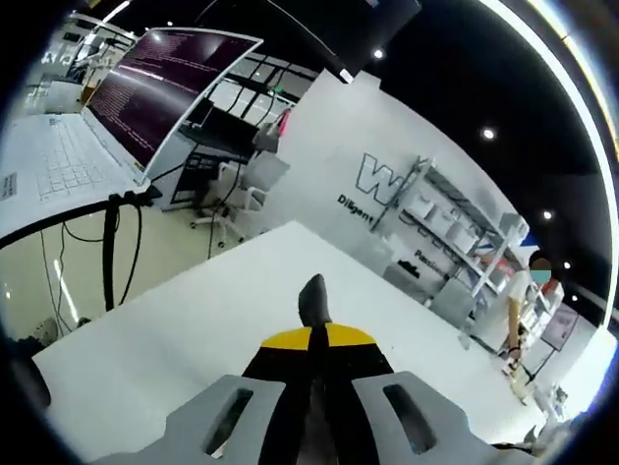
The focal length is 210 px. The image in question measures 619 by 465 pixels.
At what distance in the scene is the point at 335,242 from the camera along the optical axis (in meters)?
1.185

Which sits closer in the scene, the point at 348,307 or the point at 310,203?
the point at 348,307

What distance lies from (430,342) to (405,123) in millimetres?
2676

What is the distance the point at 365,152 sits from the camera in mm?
2463

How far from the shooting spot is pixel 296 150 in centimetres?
246.4

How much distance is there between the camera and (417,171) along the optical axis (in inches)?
92.65

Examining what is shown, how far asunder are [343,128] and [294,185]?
3.161 feet

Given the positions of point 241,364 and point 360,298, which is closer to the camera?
point 241,364

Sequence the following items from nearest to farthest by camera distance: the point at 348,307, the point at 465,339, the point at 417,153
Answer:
the point at 348,307
the point at 465,339
the point at 417,153

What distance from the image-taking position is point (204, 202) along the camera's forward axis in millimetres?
2151

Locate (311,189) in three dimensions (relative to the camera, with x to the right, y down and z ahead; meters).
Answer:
(0.030, -0.551, 2.622)

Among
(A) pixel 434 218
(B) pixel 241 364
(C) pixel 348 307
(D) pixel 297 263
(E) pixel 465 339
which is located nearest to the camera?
(B) pixel 241 364

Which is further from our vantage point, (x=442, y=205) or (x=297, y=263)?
(x=442, y=205)

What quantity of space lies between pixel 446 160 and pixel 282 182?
2293mm

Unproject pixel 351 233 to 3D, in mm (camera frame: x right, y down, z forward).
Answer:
(239, 5, 1180)

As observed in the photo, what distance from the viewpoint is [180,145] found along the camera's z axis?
1461 millimetres

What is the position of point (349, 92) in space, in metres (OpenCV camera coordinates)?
(0.504, -1.800, 2.218)

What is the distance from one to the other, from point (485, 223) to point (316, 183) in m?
2.365

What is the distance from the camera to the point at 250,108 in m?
2.964

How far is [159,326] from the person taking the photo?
19.1cm

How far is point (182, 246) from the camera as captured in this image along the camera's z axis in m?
1.491

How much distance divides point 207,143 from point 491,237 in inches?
153.55

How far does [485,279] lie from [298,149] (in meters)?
2.874
